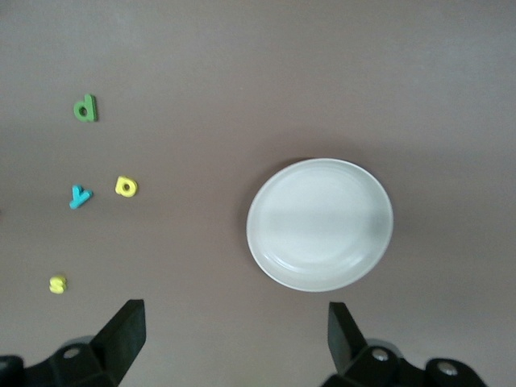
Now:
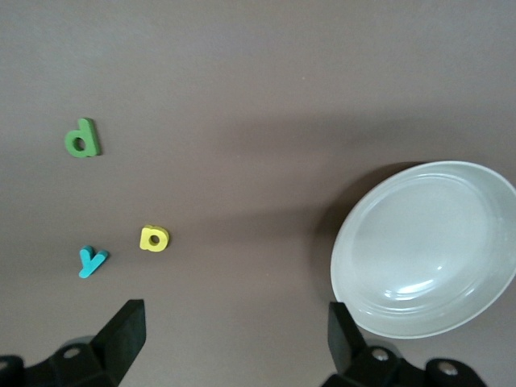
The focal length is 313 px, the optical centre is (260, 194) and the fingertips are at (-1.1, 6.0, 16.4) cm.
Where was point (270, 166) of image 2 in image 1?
[213, 146]
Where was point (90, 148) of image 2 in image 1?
[90, 115]
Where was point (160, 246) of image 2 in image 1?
[130, 193]
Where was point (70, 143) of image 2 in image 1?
[77, 110]
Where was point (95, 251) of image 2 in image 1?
[83, 189]
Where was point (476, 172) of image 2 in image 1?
[358, 172]
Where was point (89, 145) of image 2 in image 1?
[90, 113]
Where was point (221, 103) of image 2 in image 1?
[184, 98]
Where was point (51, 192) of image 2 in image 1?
[58, 142]
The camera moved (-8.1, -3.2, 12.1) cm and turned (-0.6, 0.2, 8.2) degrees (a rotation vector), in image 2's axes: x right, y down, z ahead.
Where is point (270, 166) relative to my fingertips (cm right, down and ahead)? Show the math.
Same point in image 1: (213, 146)
Lens distortion: small
With the camera's turn undone = (213, 146) rotated by (0.6, -0.2, -8.2) degrees = (205, 150)
Shift in x = 205 - 270 = -65 px
Pixels from centre = 205 - 260 = -55 px
Depth = (focal length * move right - pixels from centre * move ahead) / shift = (313 * (-8.1) - (-55) * 12.1) / (-65) = (-2535.3 - (-665.5)) / (-65) = -1869.8 / (-65) = 28.8 cm
Right of the camera = (x - centre x) * depth / focal length = (270 - 260) * 28.8 / 313 = 0.9 cm
Down from the camera = (y - centre y) * depth / focal length = (166 - 194) * 28.8 / 313 = -2.6 cm
Offset = (right, down, depth) - fingertips = (0.9, -2.6, 28.8) - (-1.1, 6.0, 16.4) = (2.0, -8.6, 12.4) cm
Between the fingers? no
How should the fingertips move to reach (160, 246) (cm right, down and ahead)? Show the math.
Same point in image 1: (130, 193)
Lens distortion: small
With the camera's turn undone = (130, 193) rotated by (0.6, -0.2, -8.2) degrees = (130, 208)
Shift in y = 208 - 246 = -38 px
Pixels from centre = 208 - 194 = 14 px
Depth = (focal length * move down - pixels from centre * move ahead) / shift = (313 * (-3.2) - 14 * 12.1) / (-38) = (-1001.6 - 169.4) / (-38) = -1171 / (-38) = 30.8 cm
Right of the camera = (x - centre x) * depth / focal length = (160 - 260) * 30.8 / 313 = -9.8 cm
Down from the camera = (y - centre y) * depth / focal length = (246 - 194) * 30.8 / 313 = 5.1 cm
Offset = (right, down, depth) - fingertips = (-9.8, 5.1, 30.8) - (-1.1, 6.0, 16.4) = (-8.7, -0.9, 14.4) cm
Between the fingers? no
